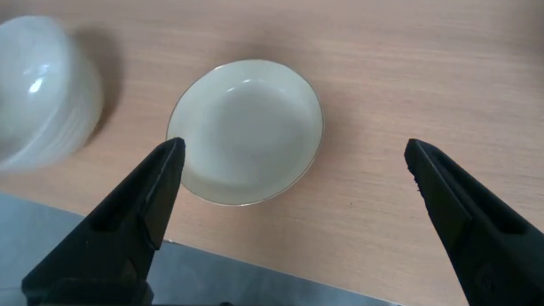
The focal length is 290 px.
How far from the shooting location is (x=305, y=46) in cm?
33.0

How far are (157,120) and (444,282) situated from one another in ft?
1.069

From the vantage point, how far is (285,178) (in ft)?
0.882

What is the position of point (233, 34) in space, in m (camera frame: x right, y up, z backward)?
(-0.047, 0.147, -0.358)

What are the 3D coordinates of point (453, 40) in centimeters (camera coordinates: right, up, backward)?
(18.8, 11.6, -29.5)

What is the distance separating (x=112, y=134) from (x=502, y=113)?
1.353 ft

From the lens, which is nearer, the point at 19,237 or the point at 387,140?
the point at 387,140

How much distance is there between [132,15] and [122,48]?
52mm

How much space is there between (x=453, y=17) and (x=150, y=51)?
1.168ft

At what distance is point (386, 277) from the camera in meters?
0.241

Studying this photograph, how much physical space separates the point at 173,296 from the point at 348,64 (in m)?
1.019

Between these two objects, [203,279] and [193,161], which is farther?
[203,279]

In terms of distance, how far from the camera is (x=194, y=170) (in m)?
0.285

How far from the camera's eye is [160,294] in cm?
102.4

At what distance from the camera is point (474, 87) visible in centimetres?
27.6

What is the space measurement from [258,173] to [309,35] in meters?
0.173

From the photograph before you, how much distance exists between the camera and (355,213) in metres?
0.261

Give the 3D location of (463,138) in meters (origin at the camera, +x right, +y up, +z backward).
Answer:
(0.176, 0.013, -0.262)

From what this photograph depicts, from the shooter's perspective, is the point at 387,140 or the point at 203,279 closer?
the point at 387,140

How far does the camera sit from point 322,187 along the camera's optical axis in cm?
27.5

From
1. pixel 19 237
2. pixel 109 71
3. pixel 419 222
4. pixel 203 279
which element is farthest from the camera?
pixel 203 279

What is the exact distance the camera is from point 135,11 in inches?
15.75

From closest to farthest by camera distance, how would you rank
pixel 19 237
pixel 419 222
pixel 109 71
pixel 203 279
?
pixel 419 222 → pixel 109 71 → pixel 19 237 → pixel 203 279
